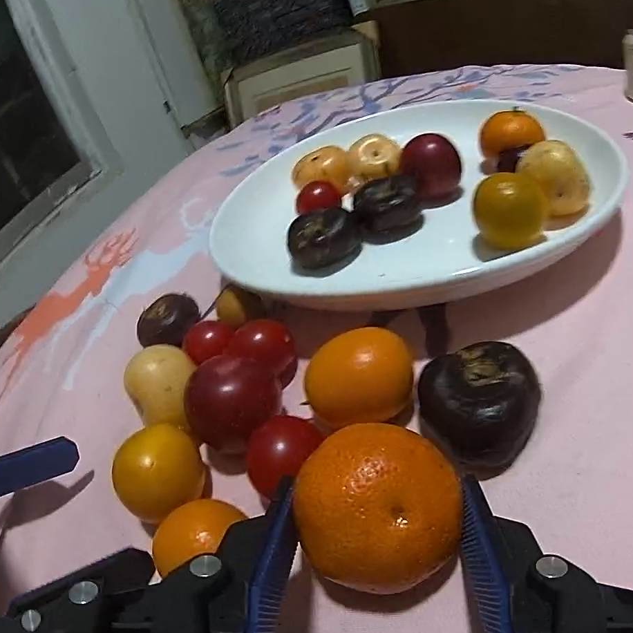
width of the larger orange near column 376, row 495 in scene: 4.4 centimeters.
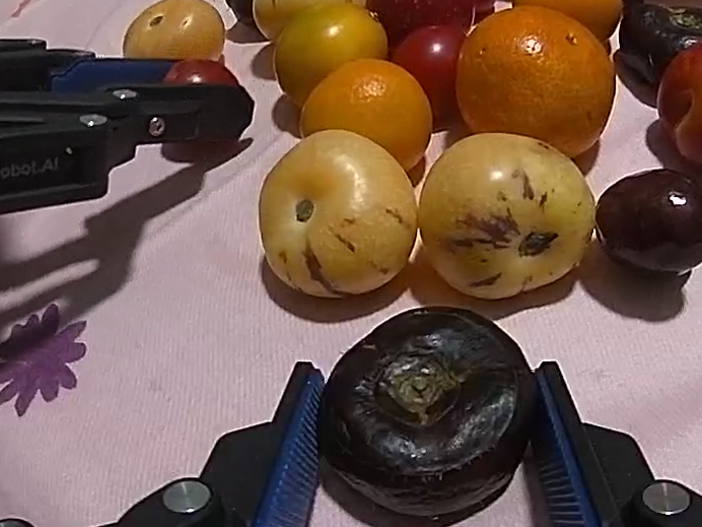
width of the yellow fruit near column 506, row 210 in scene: 4.0 centimeters.
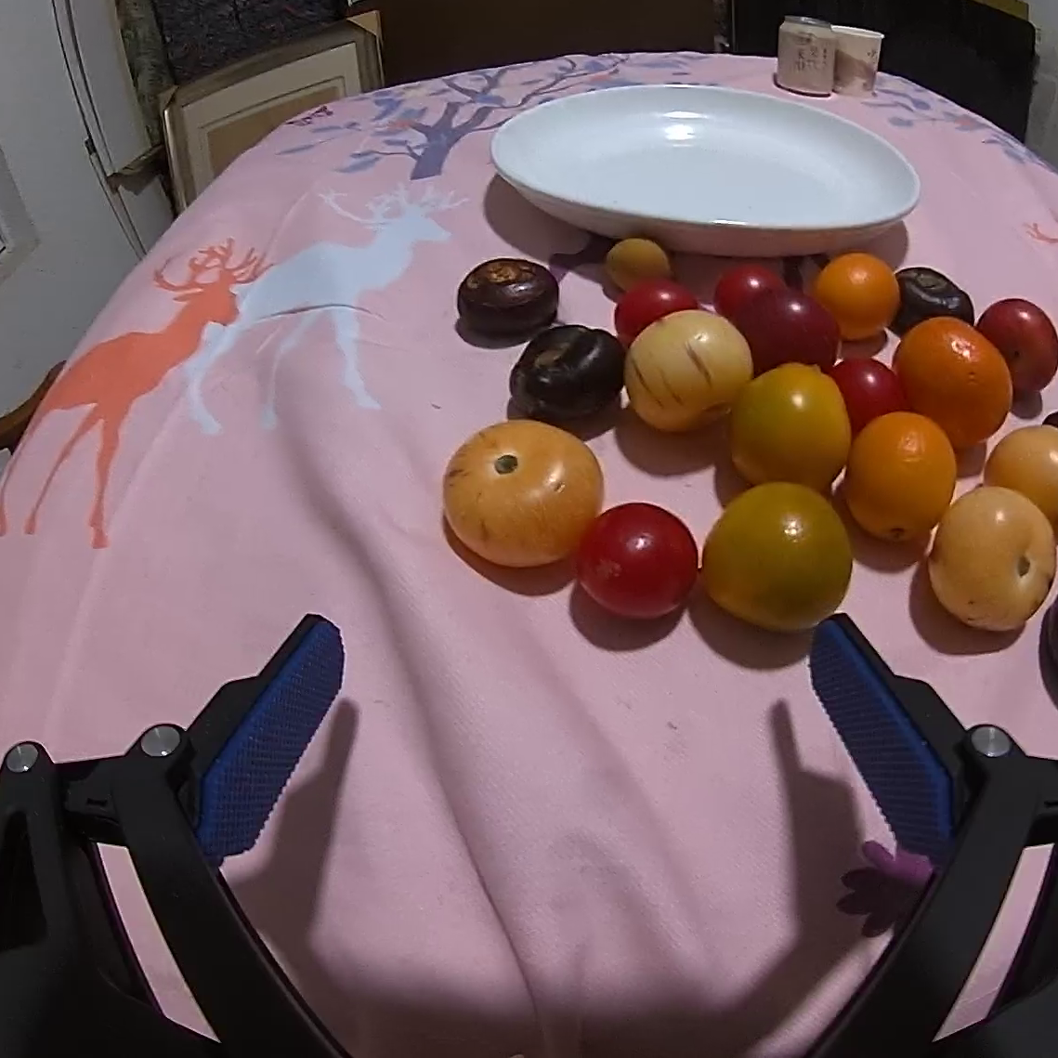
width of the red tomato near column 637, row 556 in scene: 2.9 centimeters.
